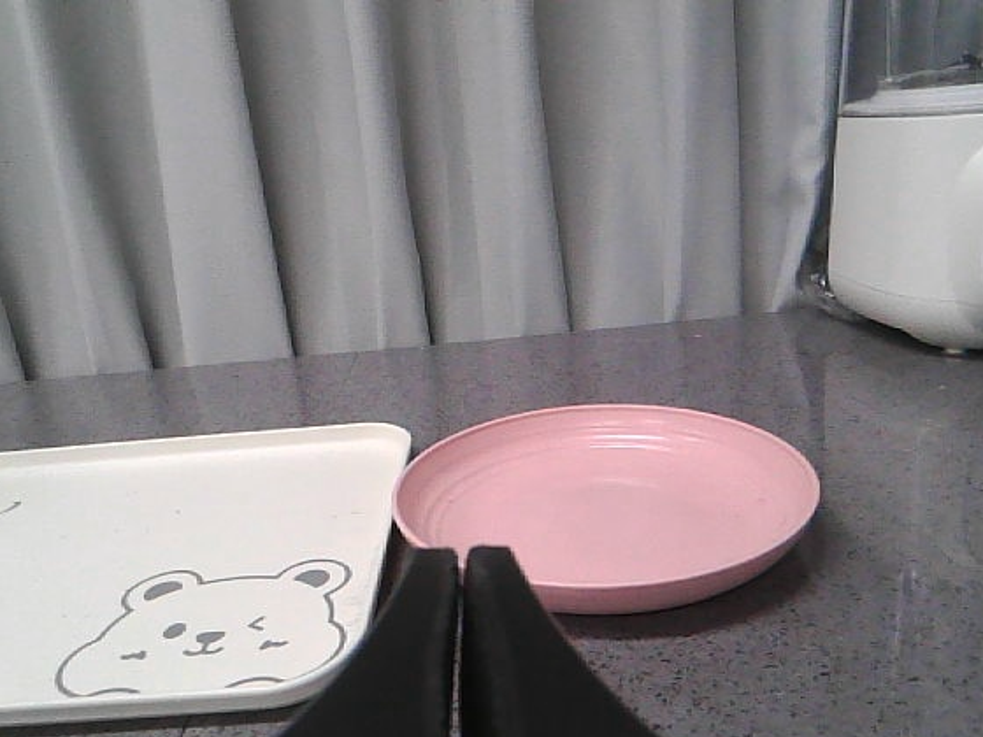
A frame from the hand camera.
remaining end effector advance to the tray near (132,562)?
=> 10.9 inches
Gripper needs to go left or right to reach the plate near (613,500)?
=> right
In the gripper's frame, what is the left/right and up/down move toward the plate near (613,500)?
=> right: 3.1 inches, then down: 5.5 inches
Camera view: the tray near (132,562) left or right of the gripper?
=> left
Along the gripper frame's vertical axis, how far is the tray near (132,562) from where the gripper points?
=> down: 6.5 inches
